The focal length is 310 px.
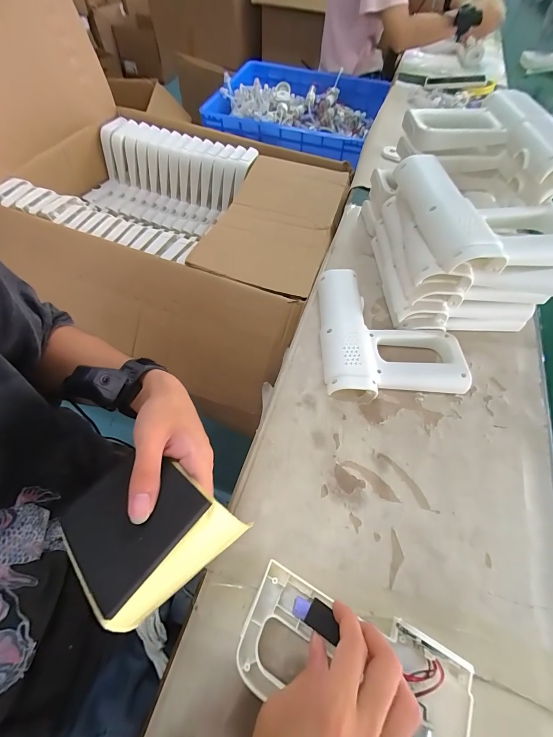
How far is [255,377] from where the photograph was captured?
0.550 metres

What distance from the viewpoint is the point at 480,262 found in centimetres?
35.8

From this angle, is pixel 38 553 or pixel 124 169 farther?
pixel 124 169

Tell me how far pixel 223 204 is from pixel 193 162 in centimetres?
11.2

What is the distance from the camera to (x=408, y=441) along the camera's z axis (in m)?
0.375

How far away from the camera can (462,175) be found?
467 millimetres

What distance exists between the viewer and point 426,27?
3.061ft

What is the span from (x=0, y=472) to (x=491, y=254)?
21.47 inches

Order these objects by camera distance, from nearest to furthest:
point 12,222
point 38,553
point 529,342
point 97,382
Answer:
point 97,382
point 38,553
point 529,342
point 12,222

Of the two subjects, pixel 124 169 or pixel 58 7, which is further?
pixel 124 169

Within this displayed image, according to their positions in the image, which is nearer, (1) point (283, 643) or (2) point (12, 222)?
(1) point (283, 643)

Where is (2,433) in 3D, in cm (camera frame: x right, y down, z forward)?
(-25.6, 6.1, 28.9)

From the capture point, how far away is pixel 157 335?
0.564 m

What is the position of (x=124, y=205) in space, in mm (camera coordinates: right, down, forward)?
(-396, -426, 807)

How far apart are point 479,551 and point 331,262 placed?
0.450 meters

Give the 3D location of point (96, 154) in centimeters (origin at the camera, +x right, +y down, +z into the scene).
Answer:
(-45.9, -54.7, 78.7)

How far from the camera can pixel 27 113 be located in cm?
59.9

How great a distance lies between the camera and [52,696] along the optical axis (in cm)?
29.3

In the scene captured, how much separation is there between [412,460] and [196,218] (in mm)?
765

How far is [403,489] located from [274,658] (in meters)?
0.203

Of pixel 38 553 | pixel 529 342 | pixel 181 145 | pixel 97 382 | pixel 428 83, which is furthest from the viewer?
pixel 428 83

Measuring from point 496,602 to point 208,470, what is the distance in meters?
0.303

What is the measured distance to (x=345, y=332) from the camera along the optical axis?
0.417 m
